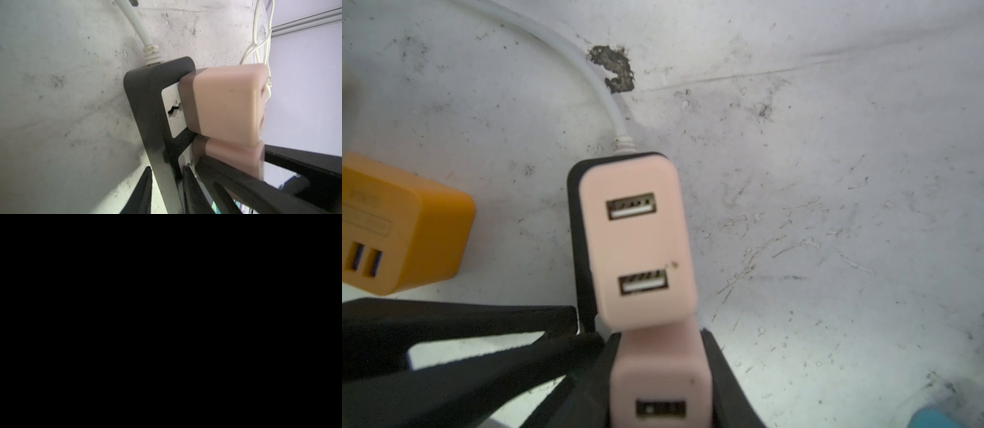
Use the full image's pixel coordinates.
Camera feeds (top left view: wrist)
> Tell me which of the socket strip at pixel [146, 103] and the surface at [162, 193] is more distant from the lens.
Seen from the camera, of the socket strip at pixel [146, 103] and the surface at [162, 193] the further one is the surface at [162, 193].
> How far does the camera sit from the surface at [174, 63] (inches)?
The camera sees the surface at [174, 63] at a depth of 3 inches.
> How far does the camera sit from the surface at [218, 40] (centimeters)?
The surface at [218, 40] sits 19 centimeters from the camera.
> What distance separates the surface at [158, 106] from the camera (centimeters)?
From the viewpoint of this photo, the surface at [158, 106] is 7 centimeters away.
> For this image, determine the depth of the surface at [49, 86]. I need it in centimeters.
Along the camera's viewing axis, the surface at [49, 86] is 6 centimeters out.
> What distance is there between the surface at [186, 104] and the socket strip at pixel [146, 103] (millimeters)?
The vector from the surface at [186, 104] to the socket strip at pixel [146, 103] has a length of 28 millimeters.
